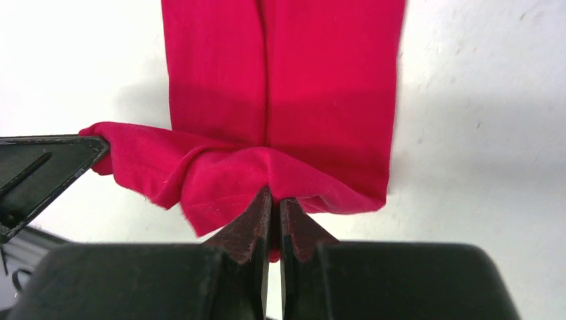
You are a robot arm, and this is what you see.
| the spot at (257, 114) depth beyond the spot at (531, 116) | 2.9 inches |
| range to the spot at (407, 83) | 8.2 inches |
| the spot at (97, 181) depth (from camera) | 14.7 inches |
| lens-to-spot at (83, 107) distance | 14.0 inches |
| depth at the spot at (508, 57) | 7.2 inches |
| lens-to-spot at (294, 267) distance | 2.7 inches |
